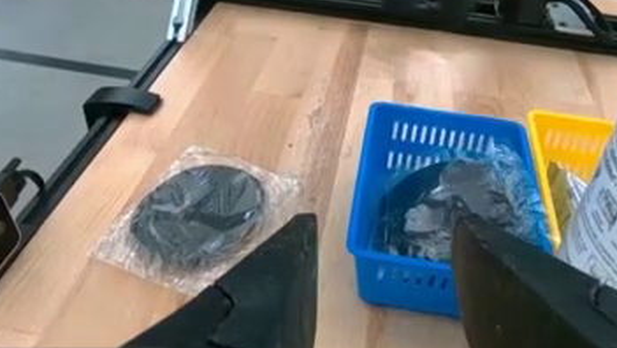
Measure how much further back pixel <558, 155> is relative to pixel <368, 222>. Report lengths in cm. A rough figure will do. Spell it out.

Eight centimetres

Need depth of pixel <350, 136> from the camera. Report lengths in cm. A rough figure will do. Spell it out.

Forty-eight centimetres

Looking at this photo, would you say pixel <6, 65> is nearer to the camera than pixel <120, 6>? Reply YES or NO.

YES

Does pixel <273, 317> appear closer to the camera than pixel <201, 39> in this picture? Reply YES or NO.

YES

